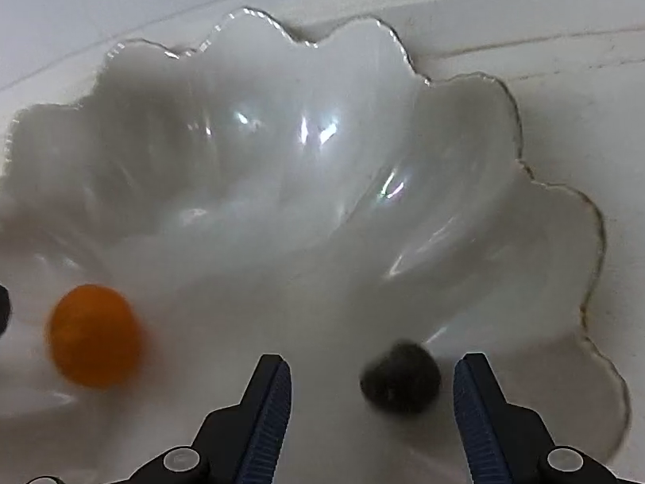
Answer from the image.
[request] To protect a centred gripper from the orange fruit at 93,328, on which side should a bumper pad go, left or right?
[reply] left
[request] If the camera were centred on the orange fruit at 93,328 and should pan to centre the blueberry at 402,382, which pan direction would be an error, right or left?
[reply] left
